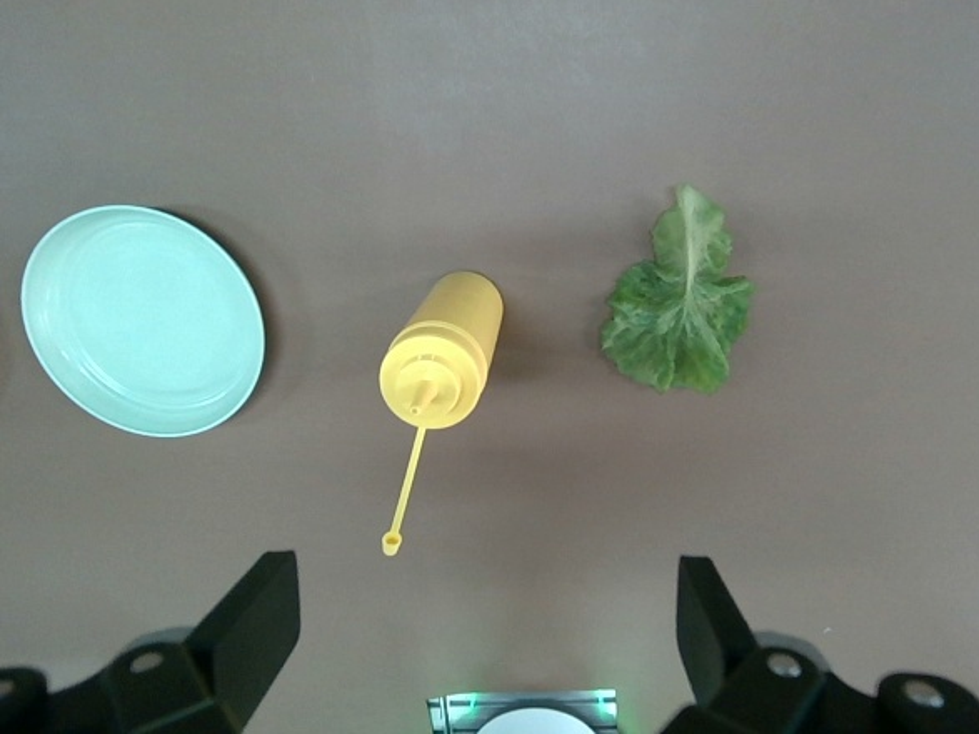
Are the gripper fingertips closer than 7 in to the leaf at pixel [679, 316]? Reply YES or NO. NO.
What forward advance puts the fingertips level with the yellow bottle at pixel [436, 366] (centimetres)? 21.6 cm forward.
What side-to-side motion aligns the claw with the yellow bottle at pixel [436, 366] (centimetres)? Roughly 4.6 cm left for the yellow bottle at pixel [436, 366].
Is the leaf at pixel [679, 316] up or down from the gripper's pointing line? To aim directly at the leaf at pixel [679, 316], the end effector must shift, in its own frame, up.
